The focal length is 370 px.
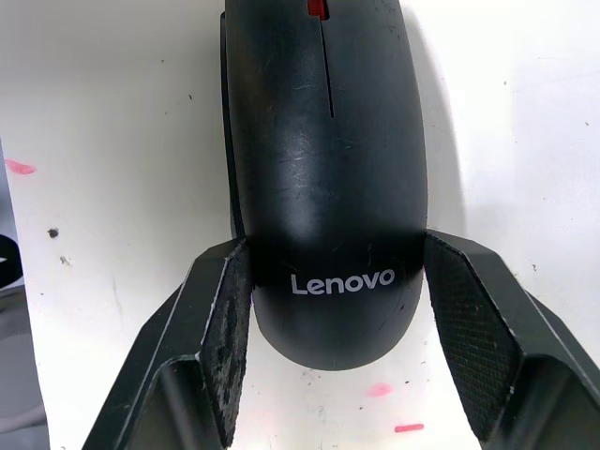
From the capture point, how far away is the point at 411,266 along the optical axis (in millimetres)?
95

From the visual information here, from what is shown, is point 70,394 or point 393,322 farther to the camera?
point 70,394

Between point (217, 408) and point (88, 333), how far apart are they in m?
0.098

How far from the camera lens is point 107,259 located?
13.3cm

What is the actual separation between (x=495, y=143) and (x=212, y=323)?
0.122 metres

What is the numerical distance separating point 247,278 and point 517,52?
125mm

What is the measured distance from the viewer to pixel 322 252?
86 mm

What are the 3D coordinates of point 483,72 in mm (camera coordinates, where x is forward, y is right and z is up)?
(132, 66, 53)

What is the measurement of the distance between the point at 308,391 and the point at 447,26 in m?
0.144

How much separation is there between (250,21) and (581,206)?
0.136 m

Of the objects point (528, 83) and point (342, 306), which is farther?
point (528, 83)

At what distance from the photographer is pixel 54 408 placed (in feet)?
0.458

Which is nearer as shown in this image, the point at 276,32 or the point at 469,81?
the point at 276,32

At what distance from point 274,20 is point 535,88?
0.102 meters

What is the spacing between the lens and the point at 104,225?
131mm

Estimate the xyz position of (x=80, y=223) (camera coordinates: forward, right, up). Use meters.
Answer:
(0.131, -0.078, -0.001)

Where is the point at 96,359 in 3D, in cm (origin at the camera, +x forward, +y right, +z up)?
(13.8, -7.6, -5.2)

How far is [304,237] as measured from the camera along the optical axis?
0.285 feet

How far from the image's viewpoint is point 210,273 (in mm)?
72

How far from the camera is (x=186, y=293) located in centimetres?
6.7

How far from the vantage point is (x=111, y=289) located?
0.134m
